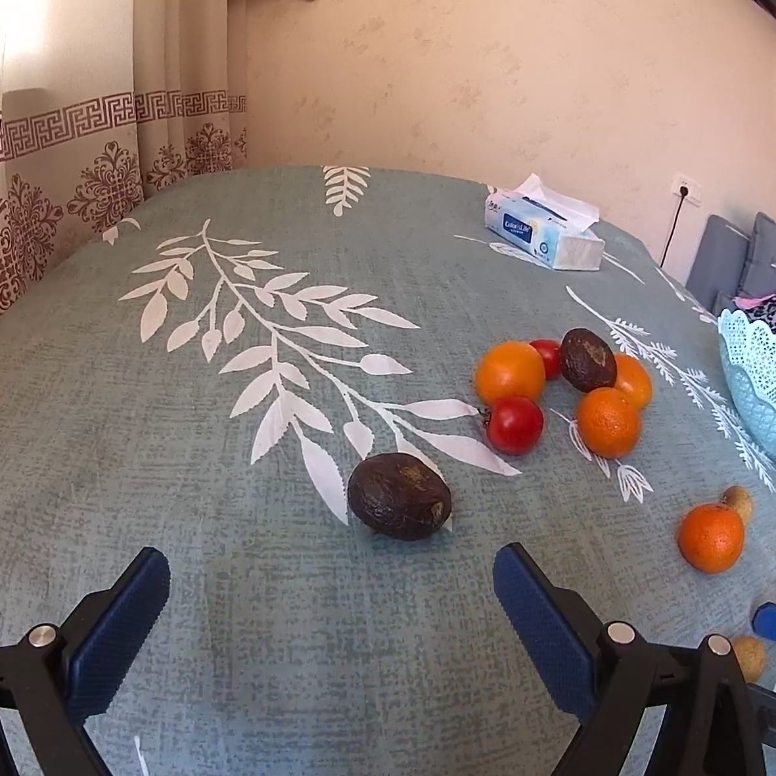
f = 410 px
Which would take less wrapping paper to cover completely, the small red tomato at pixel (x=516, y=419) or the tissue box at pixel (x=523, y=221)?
the small red tomato
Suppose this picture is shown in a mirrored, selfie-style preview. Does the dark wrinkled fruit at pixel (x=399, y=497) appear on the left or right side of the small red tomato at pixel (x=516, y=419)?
right
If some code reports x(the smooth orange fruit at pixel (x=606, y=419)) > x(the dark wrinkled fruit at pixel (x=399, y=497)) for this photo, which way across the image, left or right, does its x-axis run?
right
